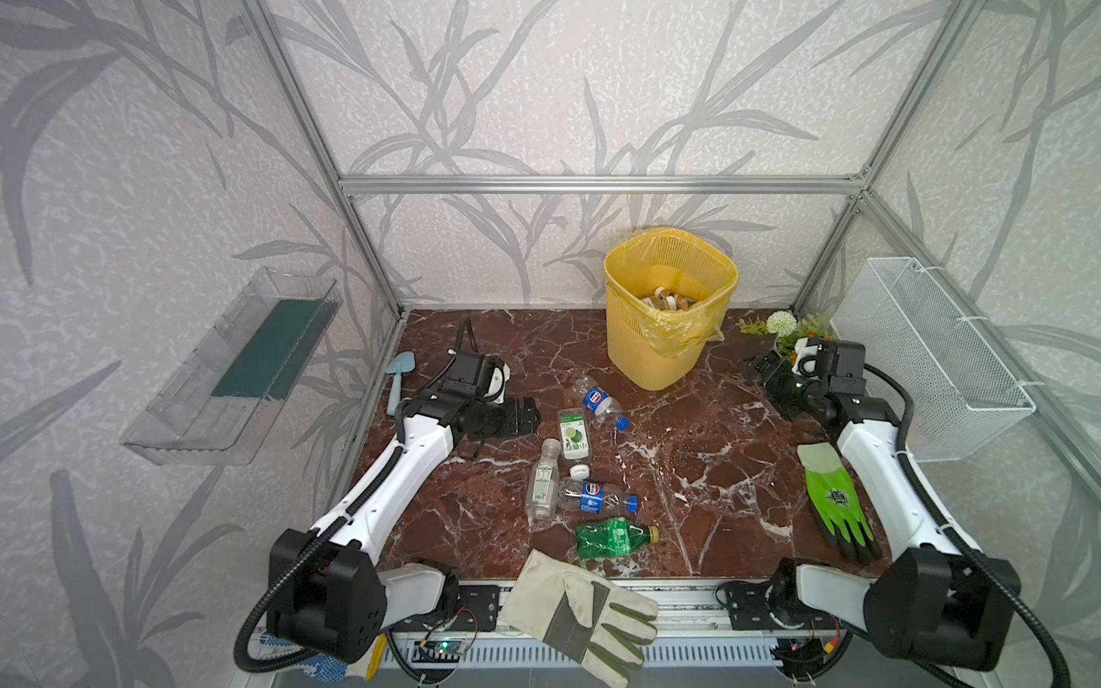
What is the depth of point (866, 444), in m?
0.53
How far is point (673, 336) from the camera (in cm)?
81.6
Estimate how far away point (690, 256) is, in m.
1.01
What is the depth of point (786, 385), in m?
0.72
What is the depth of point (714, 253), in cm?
94.2
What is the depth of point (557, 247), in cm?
113.3
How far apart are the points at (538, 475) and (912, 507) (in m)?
0.60
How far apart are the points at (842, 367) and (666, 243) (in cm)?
51.2
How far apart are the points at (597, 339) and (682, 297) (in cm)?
26.5
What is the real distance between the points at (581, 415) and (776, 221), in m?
0.70
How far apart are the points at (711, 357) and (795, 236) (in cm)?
38.4
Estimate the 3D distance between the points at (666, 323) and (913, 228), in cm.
55.8
